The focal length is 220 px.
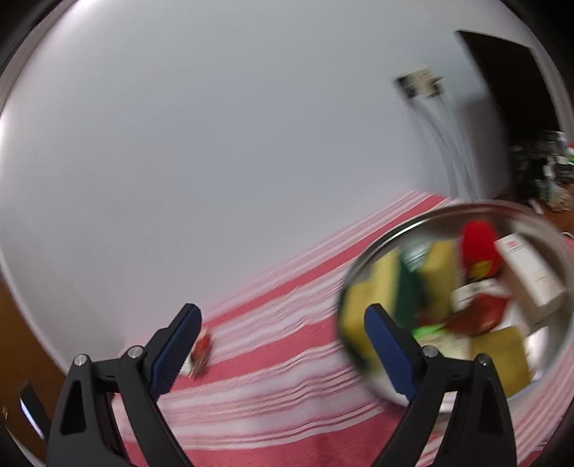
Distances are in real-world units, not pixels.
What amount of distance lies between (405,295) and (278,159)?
434mm

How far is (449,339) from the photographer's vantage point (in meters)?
0.133

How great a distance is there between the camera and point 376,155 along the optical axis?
1.664 feet

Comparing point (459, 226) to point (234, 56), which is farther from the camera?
point (234, 56)

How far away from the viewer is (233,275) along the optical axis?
597 mm

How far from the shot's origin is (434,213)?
25.8 cm

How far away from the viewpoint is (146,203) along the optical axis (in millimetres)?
518

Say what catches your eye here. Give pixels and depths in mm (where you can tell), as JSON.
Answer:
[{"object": "tin", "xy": [395, 233], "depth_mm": 280}, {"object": "white box", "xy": [531, 273]}, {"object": "dark screen", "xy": [513, 89]}, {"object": "packets", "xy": [201, 350], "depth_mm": 364}]

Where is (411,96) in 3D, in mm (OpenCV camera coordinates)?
(375, -426, 447)

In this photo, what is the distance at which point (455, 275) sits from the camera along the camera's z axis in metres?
0.177

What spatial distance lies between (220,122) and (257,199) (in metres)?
0.219

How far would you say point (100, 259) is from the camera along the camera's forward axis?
572 millimetres

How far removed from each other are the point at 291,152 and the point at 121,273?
649 mm

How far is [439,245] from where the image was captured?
182 millimetres

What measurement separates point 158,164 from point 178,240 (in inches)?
8.51

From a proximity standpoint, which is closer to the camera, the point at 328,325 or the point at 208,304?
the point at 328,325

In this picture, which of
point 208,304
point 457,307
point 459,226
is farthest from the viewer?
point 208,304

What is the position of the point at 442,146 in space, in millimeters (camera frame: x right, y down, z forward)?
(488, -298, 490)
